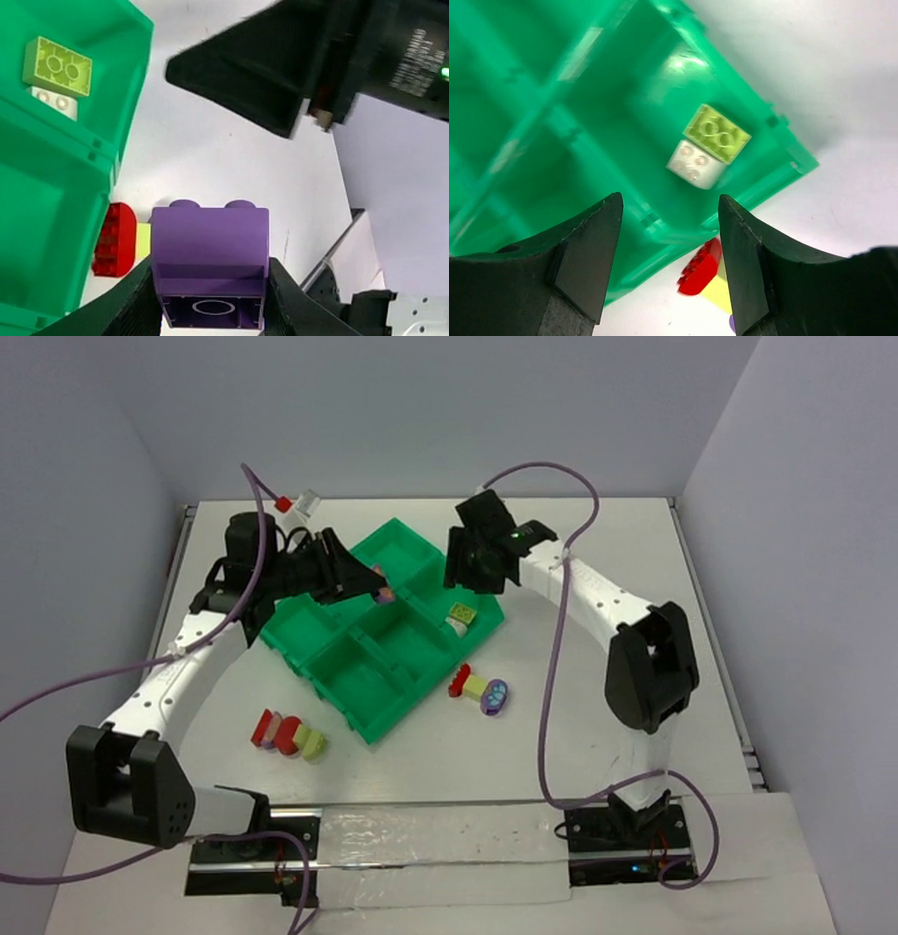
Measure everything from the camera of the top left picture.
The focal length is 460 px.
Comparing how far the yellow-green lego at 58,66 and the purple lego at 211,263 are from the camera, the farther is the yellow-green lego.
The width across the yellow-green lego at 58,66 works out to 5 cm.
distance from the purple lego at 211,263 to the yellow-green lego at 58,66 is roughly 29 cm
